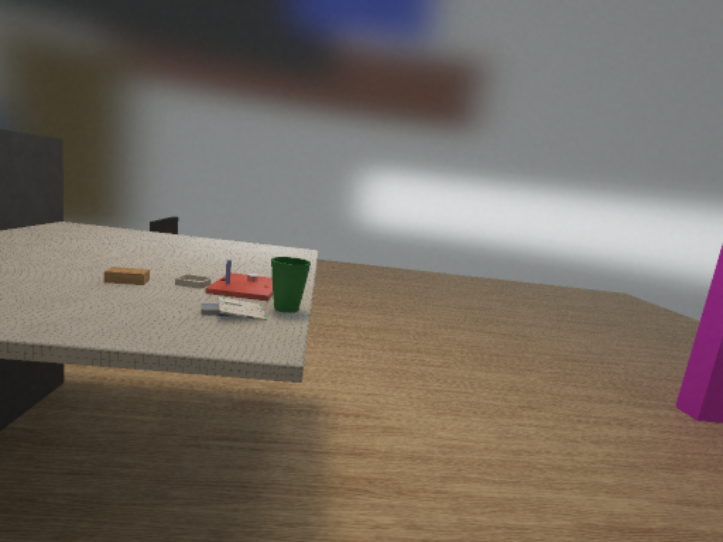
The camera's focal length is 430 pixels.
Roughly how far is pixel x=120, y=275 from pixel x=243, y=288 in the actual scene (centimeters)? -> 27.8
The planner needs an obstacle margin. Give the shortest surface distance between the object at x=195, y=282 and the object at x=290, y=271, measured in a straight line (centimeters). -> 20.4
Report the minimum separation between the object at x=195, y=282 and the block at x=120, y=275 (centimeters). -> 6.3
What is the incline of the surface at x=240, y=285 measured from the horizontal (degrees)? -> 3
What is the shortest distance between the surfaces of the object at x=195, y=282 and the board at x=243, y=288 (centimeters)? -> 1.7
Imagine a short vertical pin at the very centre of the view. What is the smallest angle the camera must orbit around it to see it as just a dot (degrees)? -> 79
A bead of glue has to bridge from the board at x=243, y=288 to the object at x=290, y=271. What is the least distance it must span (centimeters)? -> 3.8
